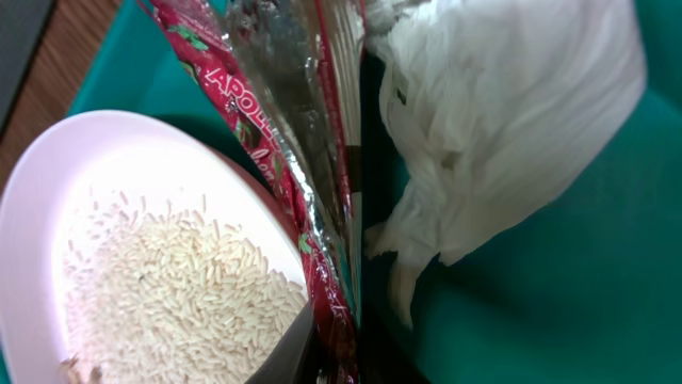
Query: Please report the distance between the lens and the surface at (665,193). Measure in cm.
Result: It's roughly 8.8 centimeters from the lens.
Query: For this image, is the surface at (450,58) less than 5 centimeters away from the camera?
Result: No
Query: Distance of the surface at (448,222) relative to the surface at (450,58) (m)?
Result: roughly 0.047 meters
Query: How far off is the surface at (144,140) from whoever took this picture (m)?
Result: It's about 0.131 meters away.
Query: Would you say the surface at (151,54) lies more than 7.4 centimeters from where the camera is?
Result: Yes
